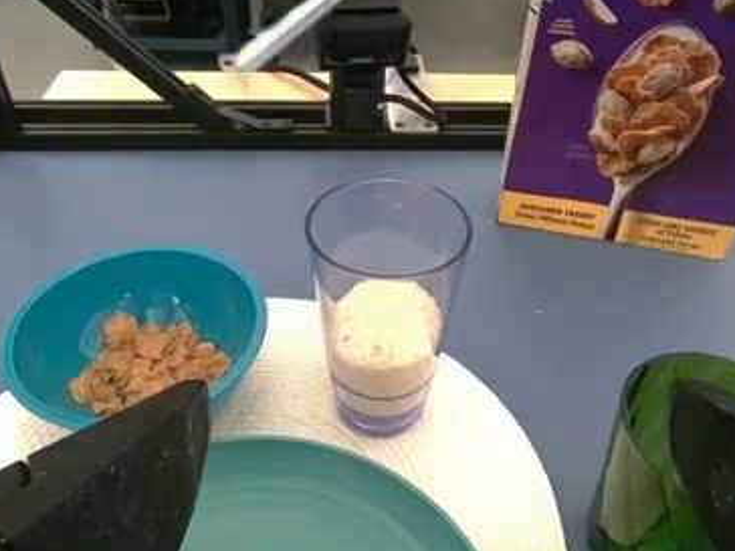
the spot at (215,39) z-depth (m):
2.932
farther from lens, the spot at (136,180) or the spot at (190,406):
spot at (136,180)
distance the spot at (136,180) to the spot at (190,406) (m):
0.566
